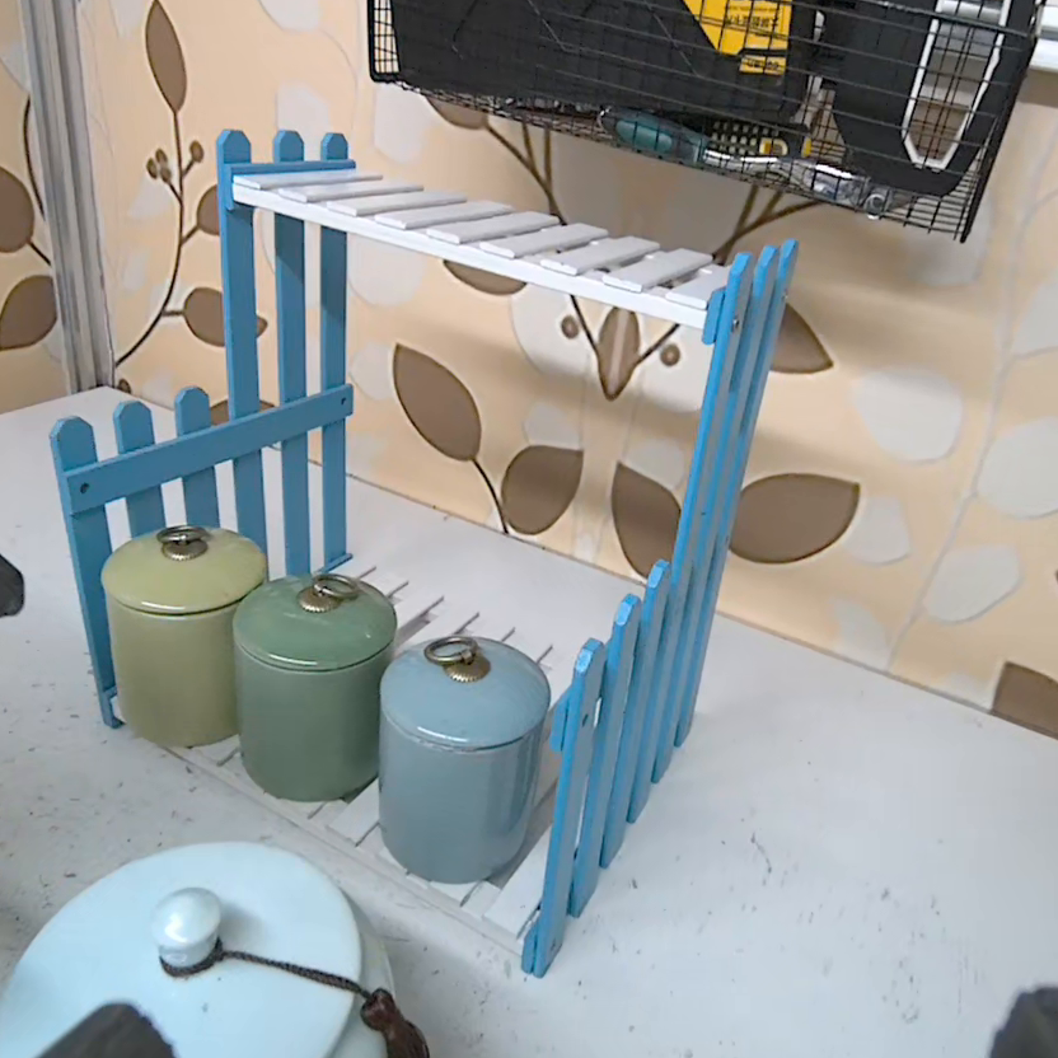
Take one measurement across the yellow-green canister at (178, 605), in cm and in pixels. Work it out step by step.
Real span ≈ 11.1 cm
Endpoints: (153, 740), (193, 527)
Span in pixels = √((193 − 153)² + (740 − 527)²) = 217 px
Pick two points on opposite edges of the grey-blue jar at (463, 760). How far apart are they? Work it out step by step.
Real span ≈ 11.3 cm
Endpoints: (461, 882), (466, 638)
Span in pixels = √((466 − 461)² + (882 − 638)²) = 244 px
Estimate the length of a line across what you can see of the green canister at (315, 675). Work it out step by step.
Real span ≈ 11.0 cm
Endpoints: (315, 576), (315, 800)
Span in pixels = 800 − 576 = 224 px
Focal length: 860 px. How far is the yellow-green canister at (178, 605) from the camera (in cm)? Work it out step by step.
Depth = focal length × real span ÷ span in pixels = 860 × 11.1 ÷ 217 = 44.0 cm
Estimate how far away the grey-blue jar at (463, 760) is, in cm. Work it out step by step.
Depth = focal length × real span ÷ span in pixels = 860 × 11.3 ÷ 244 = 39.8 cm
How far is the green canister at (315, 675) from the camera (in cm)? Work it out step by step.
Depth = focal length × real span ÷ span in pixels = 860 × 11.0 ÷ 224 = 42.2 cm
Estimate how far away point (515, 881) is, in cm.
43.3
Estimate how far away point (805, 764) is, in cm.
56.3
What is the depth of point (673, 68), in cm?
44.3
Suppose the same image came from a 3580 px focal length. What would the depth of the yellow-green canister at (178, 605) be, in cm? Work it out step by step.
Depth = focal length × real span ÷ span in pixels = 3580 × 11.1 ÷ 217 = 183.1 cm
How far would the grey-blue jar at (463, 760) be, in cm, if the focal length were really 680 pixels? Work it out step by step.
Depth = focal length × real span ÷ span in pixels = 680 × 11.3 ÷ 244 = 31.5 cm
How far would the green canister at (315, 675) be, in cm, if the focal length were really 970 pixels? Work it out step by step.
Depth = focal length × real span ÷ span in pixels = 970 × 11.0 ÷ 224 = 47.6 cm
